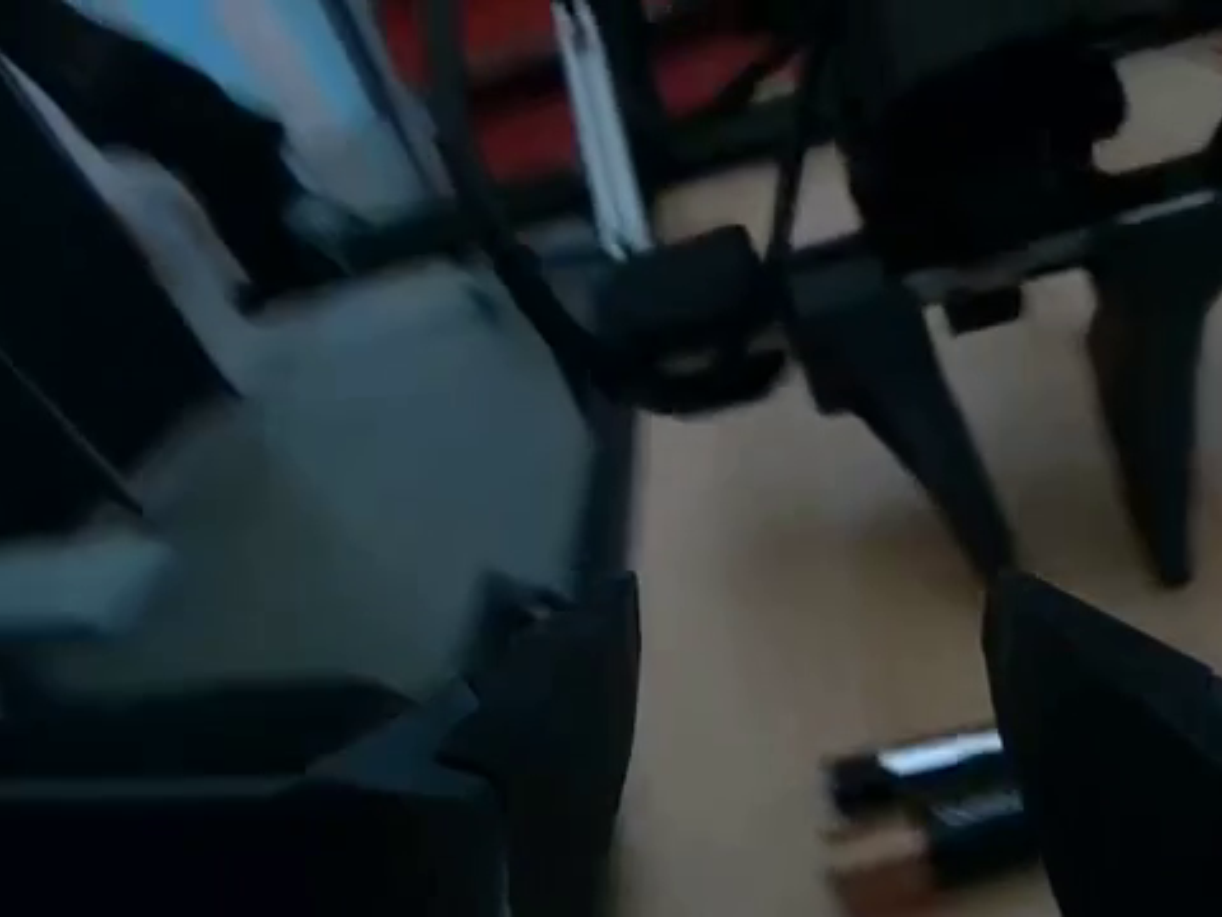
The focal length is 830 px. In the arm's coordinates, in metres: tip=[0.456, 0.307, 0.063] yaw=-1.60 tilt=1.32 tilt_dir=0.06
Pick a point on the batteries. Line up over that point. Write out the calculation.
Batteries: at (933, 796)
Going straight down, the gripper lands at: (893, 835)
Error right in the image ≈ 0.008 m
Error up in the image ≈ 0.006 m
Image right, in the arm's axes = (cos(yaw), sin(yaw)) = (cos(-1.60), sin(-1.60)) = (-0.029, -1.000)
Image up, in the arm's axes = (-sin(yaw), cos(yaw)) = (1.000, -0.029)
Move = error right * image right + error up * image up = 0.008 * (-0.029, -1.000) + 0.006 * (1.000, -0.029) = (0.006, -0.008) m
Goal = tip + move = (0.456, 0.307) + (0.006, -0.008) = (0.462, 0.299) m
Distance to move = sqrt(0.006^2 + (-0.008)^2) = 0.010 m
Already lined up (within 0.02 m)? 0.010 < 0.02, so yes
